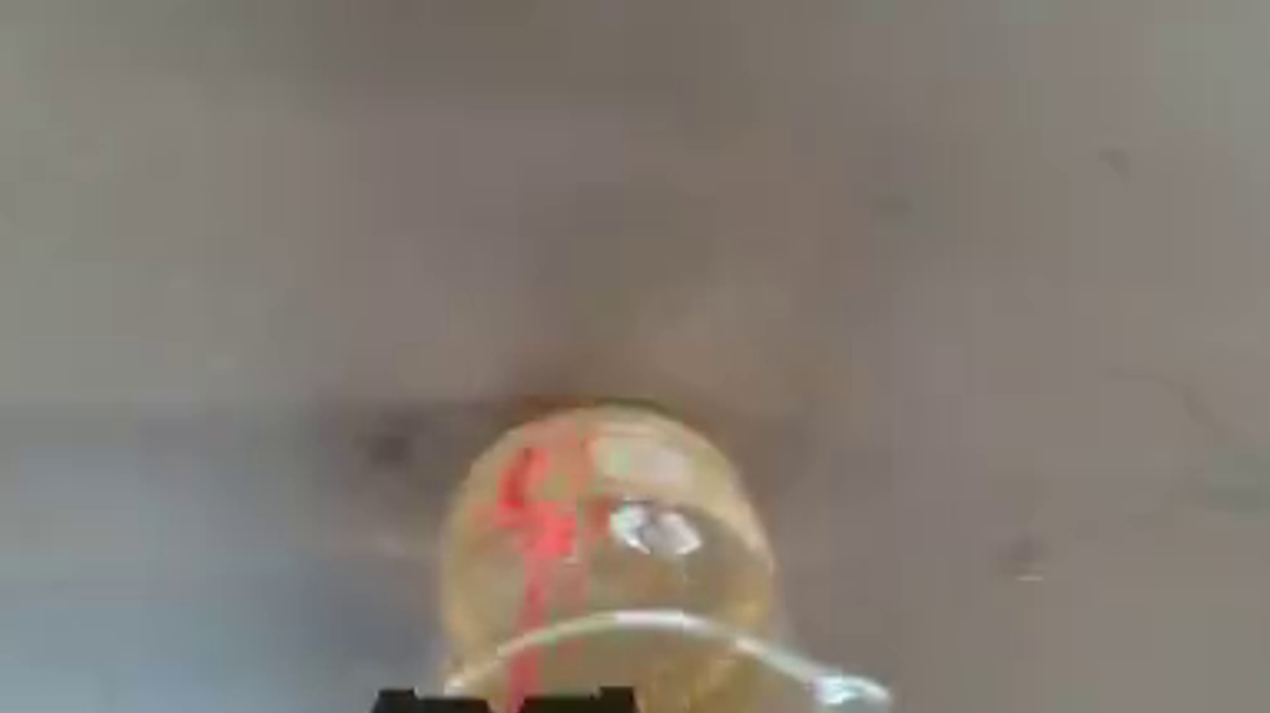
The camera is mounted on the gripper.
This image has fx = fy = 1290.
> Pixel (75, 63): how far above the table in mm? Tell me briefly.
Relative to the table, the height of pixel (75, 63) is 0 mm.
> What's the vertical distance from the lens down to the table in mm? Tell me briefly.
The lens's height over the table is 249 mm.
